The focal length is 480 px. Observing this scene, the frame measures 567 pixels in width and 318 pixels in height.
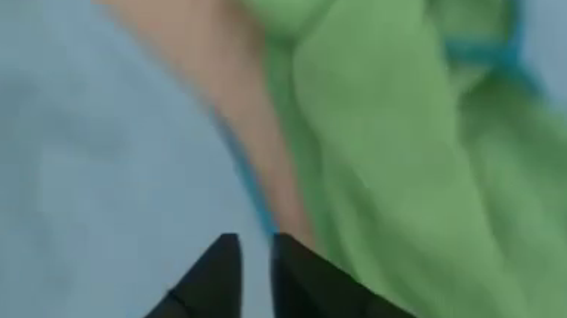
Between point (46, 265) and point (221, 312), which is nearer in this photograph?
point (221, 312)

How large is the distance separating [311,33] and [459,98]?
0.06 metres

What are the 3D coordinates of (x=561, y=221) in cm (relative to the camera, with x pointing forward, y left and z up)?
(20.7, -10.9, -2.5)

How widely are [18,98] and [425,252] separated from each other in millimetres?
179

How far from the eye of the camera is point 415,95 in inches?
7.32

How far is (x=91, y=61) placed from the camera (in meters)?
0.20

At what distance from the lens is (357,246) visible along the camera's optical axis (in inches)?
7.71

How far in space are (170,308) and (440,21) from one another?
0.16 m

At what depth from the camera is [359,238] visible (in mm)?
196

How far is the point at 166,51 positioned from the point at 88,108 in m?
0.04

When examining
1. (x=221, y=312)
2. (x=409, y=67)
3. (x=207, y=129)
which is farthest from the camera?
(x=207, y=129)

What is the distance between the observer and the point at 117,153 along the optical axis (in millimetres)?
202

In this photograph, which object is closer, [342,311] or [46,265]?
[342,311]

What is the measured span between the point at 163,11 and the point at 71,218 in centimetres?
9.9

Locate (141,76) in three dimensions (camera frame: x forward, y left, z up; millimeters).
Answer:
(204, 62, 36)

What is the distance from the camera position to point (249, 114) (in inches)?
8.37

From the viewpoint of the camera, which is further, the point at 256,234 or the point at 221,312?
the point at 256,234

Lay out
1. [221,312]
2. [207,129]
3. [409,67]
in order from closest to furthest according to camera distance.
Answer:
[221,312] → [409,67] → [207,129]

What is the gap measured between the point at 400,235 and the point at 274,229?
0.05 meters

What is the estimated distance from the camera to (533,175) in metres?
0.20

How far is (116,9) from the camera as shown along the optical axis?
0.666 ft

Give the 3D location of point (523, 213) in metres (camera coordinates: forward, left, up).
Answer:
(0.201, -0.092, -0.022)

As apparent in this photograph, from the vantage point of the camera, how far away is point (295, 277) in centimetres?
8.3
